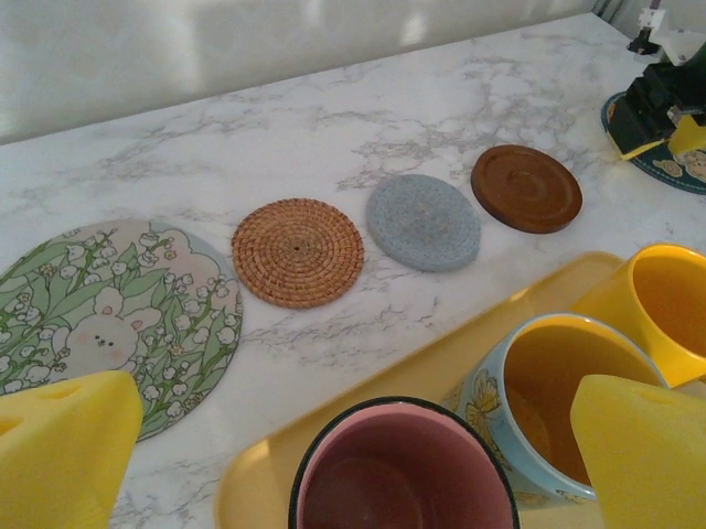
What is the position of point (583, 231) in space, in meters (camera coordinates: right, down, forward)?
(0.222, -0.029, 0.412)

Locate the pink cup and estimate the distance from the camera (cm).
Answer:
(397,475), 26.0 cm

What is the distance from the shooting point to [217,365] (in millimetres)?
297

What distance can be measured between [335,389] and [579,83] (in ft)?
1.684

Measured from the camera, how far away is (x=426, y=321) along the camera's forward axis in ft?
1.112

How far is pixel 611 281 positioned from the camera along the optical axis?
27.4 cm

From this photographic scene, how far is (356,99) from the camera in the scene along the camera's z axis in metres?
0.479

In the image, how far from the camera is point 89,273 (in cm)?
32.3

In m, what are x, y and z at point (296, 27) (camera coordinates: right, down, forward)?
(-0.059, -0.250, 0.455)

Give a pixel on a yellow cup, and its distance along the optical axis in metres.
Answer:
(661, 308), 0.302 metres

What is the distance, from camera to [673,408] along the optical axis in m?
0.075

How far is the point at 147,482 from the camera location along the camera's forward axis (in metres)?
0.256

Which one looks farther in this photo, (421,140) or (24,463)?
(421,140)

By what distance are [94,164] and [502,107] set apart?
436mm

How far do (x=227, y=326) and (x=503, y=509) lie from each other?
0.215 meters

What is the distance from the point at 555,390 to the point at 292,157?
0.299 meters

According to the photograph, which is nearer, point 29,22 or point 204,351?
point 204,351

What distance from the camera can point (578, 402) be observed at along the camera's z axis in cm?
9.4

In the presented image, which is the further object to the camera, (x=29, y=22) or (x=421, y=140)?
(x=421, y=140)
